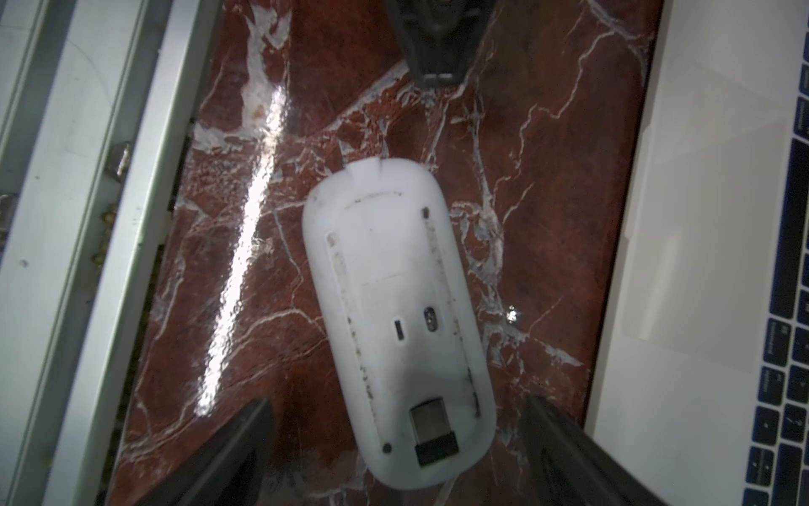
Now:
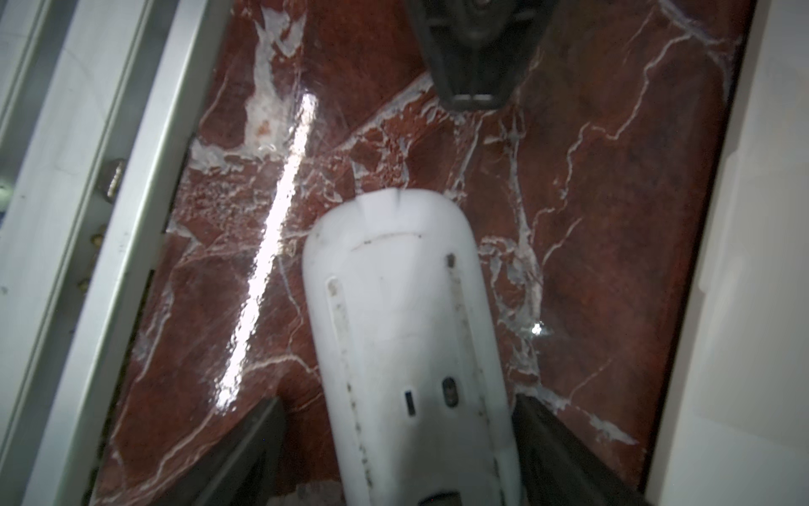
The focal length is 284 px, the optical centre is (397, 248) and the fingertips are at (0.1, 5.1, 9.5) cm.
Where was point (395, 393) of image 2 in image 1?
[386, 322]
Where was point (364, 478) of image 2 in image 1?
[366, 392]
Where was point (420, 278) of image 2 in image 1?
[401, 228]
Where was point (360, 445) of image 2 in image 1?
[360, 366]
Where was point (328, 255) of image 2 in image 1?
[325, 213]
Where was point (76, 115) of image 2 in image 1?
[83, 102]
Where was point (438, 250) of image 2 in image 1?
[415, 205]
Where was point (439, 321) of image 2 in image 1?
[418, 262]
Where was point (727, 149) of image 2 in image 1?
[643, 125]
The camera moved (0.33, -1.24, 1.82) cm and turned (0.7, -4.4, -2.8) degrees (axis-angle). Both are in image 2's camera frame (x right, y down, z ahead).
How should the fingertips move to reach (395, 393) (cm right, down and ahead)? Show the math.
In image 1: (386, 322)
Lens distortion: small
With the camera's turn undone = (386, 322) rotated by (-0.7, 4.4, 2.8) degrees = (404, 326)
Disparity in y = 326 - 393 = -67 px
Pixels from centre = 326 - 248 = 78 px
Depth = (focal length * move down - pixels from centre * move ahead) / disparity = (284 * (-1.24) - 78 * 1.82) / (-67) = (-352.16 - 141.96) / (-67) = -494.12 / (-67) = 7.4 cm
Right of the camera ≈ -0.1 cm
Down from the camera ≈ 3.5 cm
From the fingertips = (right, down, depth) - fingertips = (-0.1, 3.5, 7.4) - (0.1, 5.1, 9.5) = (-0.2, -1.6, -2.1) cm
If I closed now, would that point be between the fingertips? no
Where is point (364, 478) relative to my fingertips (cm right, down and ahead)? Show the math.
In image 1: (366, 392)
Lens distortion: small
With the camera's turn undone = (366, 392) rotated by (-0.7, 4.4, 2.8) degrees = (381, 394)
Disparity in y = 394 - 478 = -84 px
Pixels from centre = 394 - 248 = 146 px
Depth = (focal length * move down - pixels from centre * move ahead) / disparity = (284 * (-1.24) - 146 * 1.82) / (-84) = (-352.16 - 265.72) / (-84) = -617.88 / (-84) = 7.4 cm
Right of the camera ≈ -0.9 cm
Down from the camera ≈ 5.6 cm
From the fingertips = (right, down, depth) - fingertips = (-0.9, 5.6, 7.4) - (0.1, 5.1, 9.5) = (-1.0, 0.5, -2.1) cm
If I closed now, would that point be between the fingertips? yes
